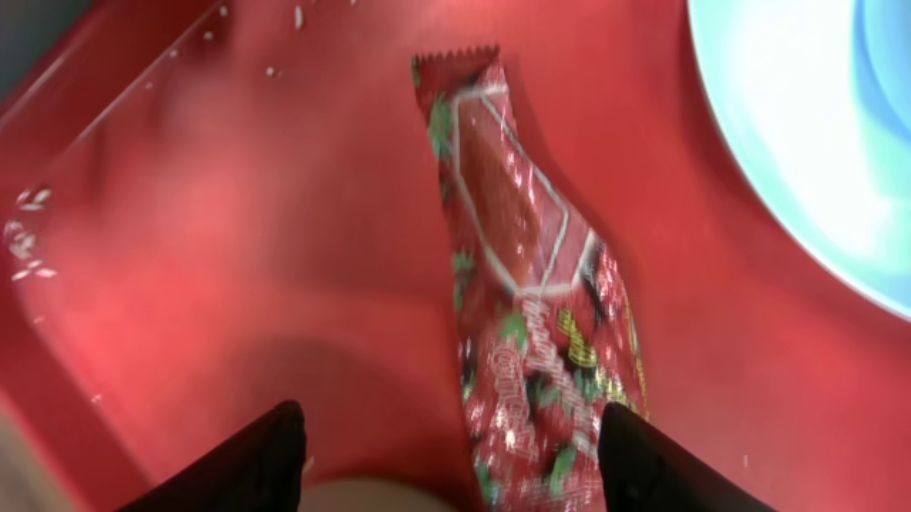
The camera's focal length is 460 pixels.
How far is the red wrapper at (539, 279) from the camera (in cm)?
13.5
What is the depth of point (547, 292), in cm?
13.2
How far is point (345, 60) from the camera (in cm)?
14.0
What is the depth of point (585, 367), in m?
0.133
